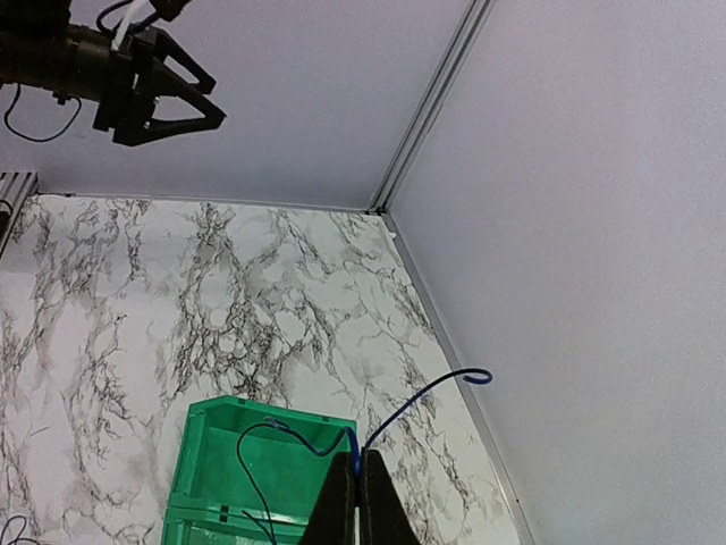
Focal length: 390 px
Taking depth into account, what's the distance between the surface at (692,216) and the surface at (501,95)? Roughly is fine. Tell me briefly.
From the surface at (692,216) to the surface at (501,95) it is 35 cm.
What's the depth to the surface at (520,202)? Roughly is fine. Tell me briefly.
Along the camera's viewing axis, the surface at (520,202) is 52 cm out.
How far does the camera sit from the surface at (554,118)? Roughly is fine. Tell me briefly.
Seen from the camera, the surface at (554,118) lies at a depth of 46 cm.
